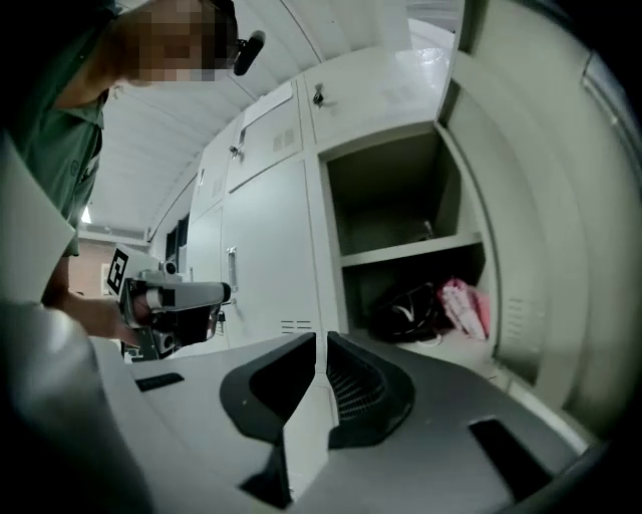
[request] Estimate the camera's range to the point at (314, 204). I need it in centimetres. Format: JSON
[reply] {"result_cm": 26.5}
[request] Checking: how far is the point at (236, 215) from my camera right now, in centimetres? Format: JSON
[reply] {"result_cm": 36.0}
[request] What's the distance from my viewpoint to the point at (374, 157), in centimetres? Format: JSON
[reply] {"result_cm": 30.2}
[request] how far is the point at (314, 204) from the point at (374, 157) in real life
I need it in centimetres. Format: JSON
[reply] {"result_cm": 19.4}
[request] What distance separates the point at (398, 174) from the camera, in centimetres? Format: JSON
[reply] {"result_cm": 37.8}
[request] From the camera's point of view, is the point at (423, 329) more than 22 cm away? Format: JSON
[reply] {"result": true}
